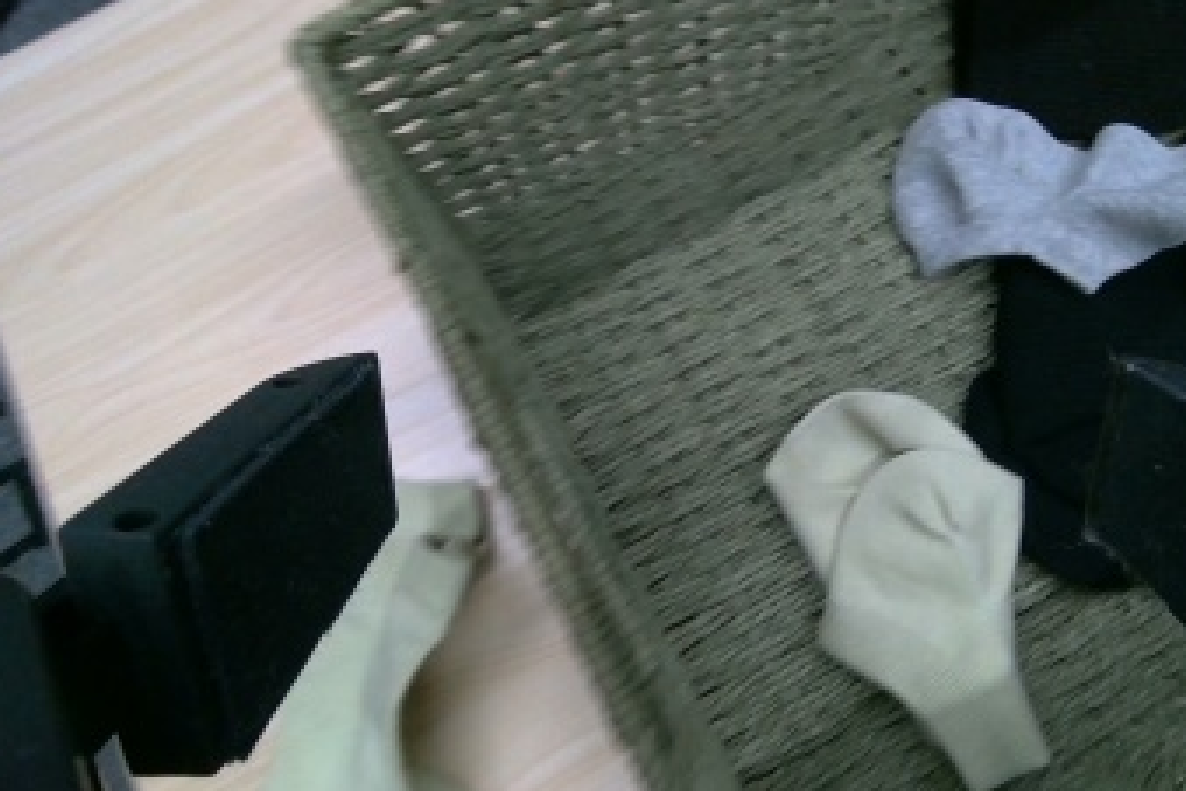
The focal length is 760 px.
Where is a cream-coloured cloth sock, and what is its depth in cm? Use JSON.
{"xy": [900, 505], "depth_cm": 23.2}
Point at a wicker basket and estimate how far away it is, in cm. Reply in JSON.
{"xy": [617, 127], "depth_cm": 27.0}
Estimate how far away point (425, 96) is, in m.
0.212
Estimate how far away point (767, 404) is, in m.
0.266
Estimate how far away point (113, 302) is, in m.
0.298
